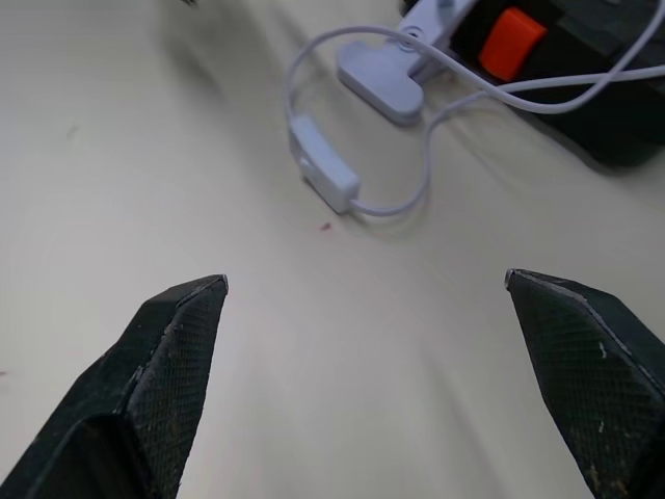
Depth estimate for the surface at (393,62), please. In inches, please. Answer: 11.0 in
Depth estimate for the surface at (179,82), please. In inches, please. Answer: 10.3 in
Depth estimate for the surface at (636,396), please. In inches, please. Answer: 2.4 in
